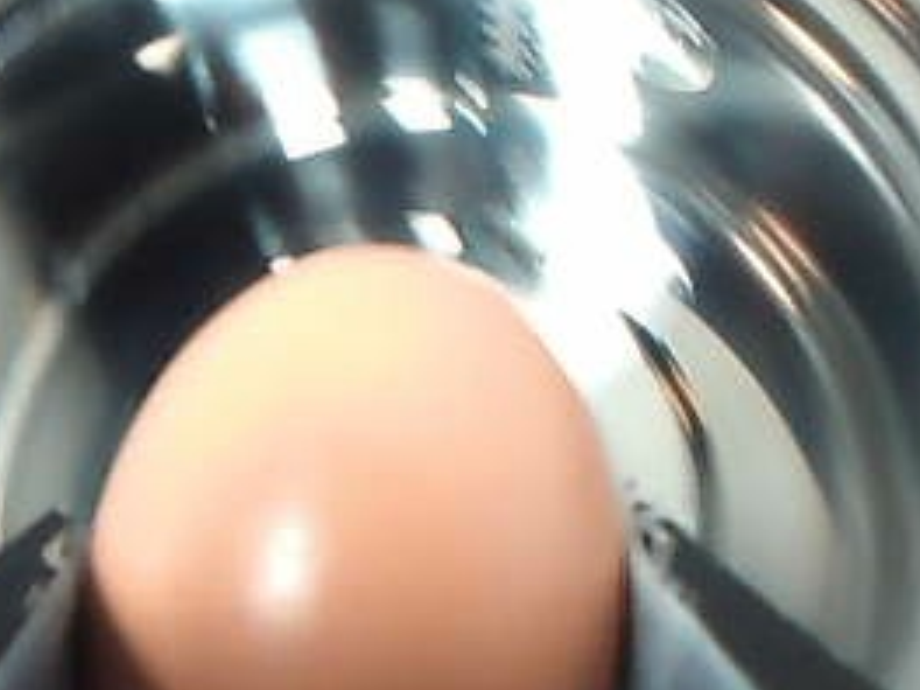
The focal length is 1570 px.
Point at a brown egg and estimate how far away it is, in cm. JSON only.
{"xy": [355, 635], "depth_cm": 10.4}
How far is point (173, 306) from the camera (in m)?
0.367
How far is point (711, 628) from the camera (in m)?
0.108
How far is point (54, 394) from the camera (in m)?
0.357
